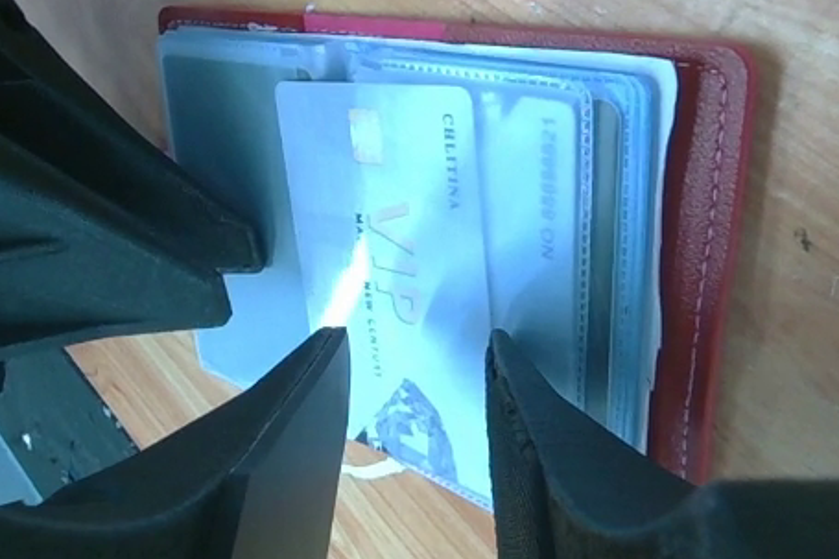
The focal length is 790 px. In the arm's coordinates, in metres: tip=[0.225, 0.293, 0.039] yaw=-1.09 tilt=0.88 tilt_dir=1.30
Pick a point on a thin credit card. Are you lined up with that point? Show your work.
Thin credit card: at (377, 139)
Where the gripper would land, going straight down: (459, 326)
Offset right in the picture ≈ -0.020 m
Offset up in the picture ≈ 0.036 m
Picture right, in the arm's axes = (cos(yaw), sin(yaw)) = (cos(-1.09), sin(-1.09)) = (0.462, -0.887)
Picture up, in the arm's axes = (-sin(yaw), cos(yaw)) = (0.887, 0.462)
Move = offset right · picture right + offset up · picture up = -0.020 · (0.462, -0.887) + 0.036 · (0.887, 0.462) = (0.023, 0.034) m
New position = tip + move = (0.225, 0.293) + (0.023, 0.034) = (0.248, 0.327) m
Distance to move = √(0.023² + 0.034²) = 0.041 m
Lined up (within 0.02 m)? 0.041 ≥ 0.02, so no
